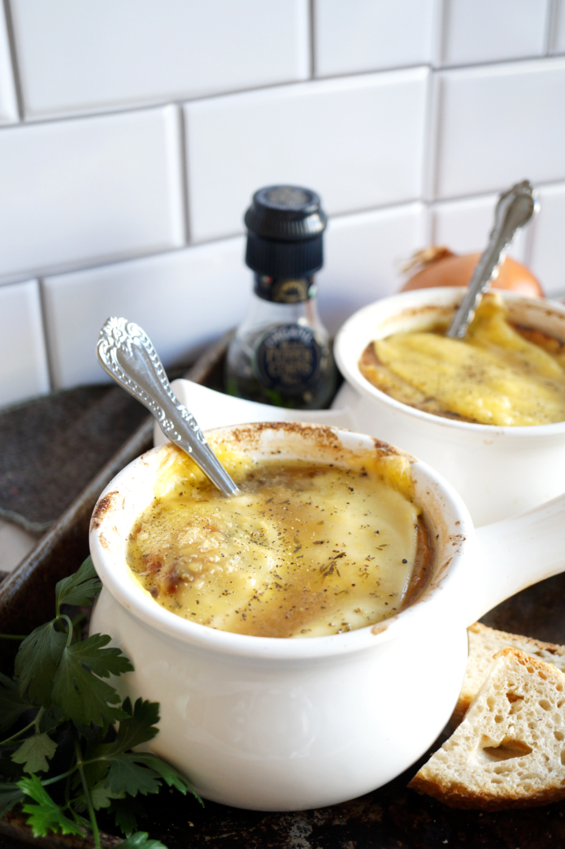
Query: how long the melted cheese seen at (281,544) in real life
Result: Approx. 0.095 m.
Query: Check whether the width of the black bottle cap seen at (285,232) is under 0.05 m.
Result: Yes.
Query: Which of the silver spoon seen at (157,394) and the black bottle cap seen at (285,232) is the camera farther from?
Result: The black bottle cap.
